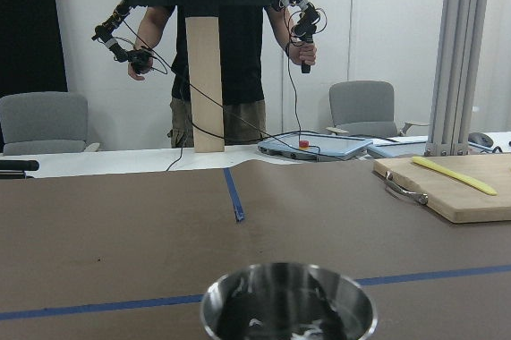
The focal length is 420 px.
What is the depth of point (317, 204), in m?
0.532
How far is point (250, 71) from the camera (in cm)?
161.7
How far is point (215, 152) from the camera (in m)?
1.306
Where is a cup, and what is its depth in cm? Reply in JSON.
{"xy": [288, 326], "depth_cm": 22.5}
